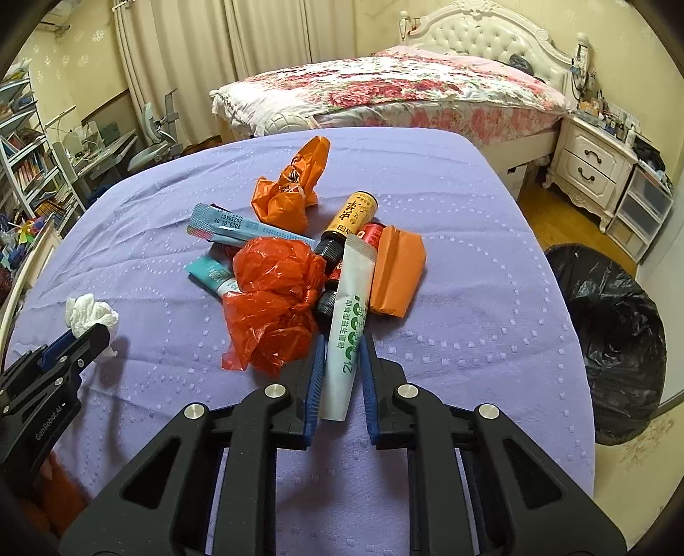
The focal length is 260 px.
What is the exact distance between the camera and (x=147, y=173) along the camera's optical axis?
0.389m

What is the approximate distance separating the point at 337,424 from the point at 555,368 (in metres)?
0.128

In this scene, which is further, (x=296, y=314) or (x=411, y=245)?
(x=411, y=245)

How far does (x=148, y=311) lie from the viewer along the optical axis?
0.168 metres

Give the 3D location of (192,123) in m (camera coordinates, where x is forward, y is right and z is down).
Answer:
(2.030, -1.532, -1.547)

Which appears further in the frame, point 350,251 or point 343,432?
point 350,251

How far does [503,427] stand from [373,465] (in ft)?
0.228

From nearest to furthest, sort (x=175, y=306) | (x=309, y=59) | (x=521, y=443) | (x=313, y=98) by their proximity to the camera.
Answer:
(x=521, y=443) → (x=175, y=306) → (x=313, y=98) → (x=309, y=59)

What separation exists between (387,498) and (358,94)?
0.699m

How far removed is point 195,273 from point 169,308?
3.4 centimetres

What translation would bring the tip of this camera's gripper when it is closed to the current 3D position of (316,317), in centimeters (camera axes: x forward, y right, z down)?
(1.0, -1.5, -1.4)

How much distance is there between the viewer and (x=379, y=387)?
0.081 metres

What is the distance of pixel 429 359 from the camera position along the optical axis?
0.129 meters

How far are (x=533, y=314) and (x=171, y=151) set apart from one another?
2422mm

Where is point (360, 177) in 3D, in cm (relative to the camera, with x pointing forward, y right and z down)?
(25.1, 1.7, -9.8)

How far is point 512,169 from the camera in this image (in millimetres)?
1026

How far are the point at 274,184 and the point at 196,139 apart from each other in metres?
2.820

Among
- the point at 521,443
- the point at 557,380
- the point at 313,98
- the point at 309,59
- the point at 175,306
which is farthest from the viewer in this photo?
the point at 309,59

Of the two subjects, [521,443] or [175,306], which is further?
[175,306]

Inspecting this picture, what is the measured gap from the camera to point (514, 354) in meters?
0.122

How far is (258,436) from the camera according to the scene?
2.21 inches

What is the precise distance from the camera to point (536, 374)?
0.365ft

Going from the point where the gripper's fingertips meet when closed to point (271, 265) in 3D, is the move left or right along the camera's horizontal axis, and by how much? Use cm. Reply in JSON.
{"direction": "left", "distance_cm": 3.6}

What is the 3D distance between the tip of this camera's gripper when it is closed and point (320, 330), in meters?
0.020

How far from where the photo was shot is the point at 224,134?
1.689 meters

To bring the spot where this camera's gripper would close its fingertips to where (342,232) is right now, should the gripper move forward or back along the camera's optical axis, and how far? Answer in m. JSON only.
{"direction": "forward", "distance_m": 0.042}

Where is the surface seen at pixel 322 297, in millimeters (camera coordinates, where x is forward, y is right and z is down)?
(140, -11, 11)
